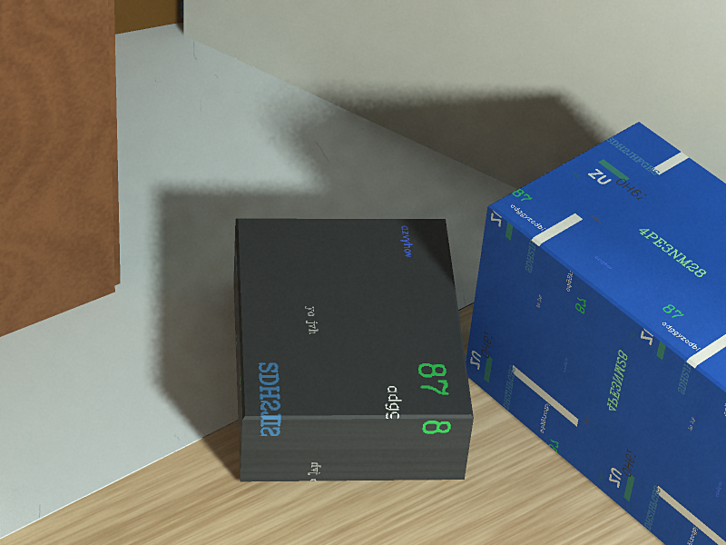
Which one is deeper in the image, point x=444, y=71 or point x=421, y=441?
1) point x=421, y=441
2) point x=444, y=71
2)
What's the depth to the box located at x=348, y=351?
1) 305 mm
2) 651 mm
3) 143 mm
2)
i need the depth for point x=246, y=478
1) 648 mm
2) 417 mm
1)
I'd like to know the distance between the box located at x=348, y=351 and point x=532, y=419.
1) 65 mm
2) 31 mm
1)
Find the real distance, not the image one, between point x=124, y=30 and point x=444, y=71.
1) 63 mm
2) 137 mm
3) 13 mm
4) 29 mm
2)
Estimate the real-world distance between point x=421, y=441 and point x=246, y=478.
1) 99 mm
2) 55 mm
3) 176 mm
2)
